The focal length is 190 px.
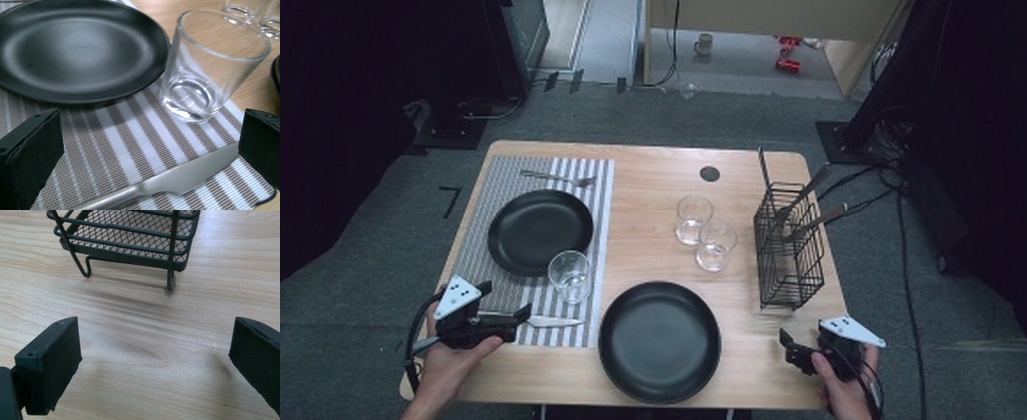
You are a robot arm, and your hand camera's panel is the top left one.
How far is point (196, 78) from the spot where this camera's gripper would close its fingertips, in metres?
0.063

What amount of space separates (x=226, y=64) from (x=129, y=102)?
0.100 metres

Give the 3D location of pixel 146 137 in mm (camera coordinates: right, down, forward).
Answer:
(6, 30, 177)

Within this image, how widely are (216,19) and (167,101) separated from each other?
86mm

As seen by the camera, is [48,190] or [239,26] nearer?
[48,190]

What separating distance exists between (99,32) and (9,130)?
6.72 inches

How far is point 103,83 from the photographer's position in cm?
20.3

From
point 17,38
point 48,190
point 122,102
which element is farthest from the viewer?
point 17,38

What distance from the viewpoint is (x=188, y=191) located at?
0.494 ft

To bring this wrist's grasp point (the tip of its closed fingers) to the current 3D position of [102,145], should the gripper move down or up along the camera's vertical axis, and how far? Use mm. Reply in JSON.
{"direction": "down", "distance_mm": 29}

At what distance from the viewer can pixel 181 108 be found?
0.182 metres

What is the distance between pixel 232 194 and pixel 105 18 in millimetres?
268

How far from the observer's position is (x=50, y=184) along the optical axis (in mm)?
139

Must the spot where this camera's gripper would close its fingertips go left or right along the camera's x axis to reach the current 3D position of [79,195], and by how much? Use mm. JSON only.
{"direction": "left", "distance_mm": 51}

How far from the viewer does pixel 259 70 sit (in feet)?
0.902

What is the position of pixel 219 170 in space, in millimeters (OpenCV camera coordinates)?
(69, 57, 167)

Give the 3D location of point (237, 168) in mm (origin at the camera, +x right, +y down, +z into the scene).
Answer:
(87, 56, 171)

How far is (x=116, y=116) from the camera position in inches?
7.36

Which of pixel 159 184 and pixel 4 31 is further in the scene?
pixel 4 31

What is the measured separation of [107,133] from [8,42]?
0.527 ft

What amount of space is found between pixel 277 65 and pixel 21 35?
12.06 inches

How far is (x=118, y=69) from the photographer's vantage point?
0.222 metres

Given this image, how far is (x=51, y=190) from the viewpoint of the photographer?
0.136 m

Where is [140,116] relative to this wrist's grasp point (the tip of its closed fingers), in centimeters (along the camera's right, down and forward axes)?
(-0.6, 0.5, 7.8)

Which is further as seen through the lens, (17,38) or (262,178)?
(17,38)

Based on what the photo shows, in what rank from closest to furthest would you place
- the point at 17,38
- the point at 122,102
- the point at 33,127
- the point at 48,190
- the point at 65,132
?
1. the point at 33,127
2. the point at 48,190
3. the point at 65,132
4. the point at 122,102
5. the point at 17,38

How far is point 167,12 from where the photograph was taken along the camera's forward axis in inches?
13.84
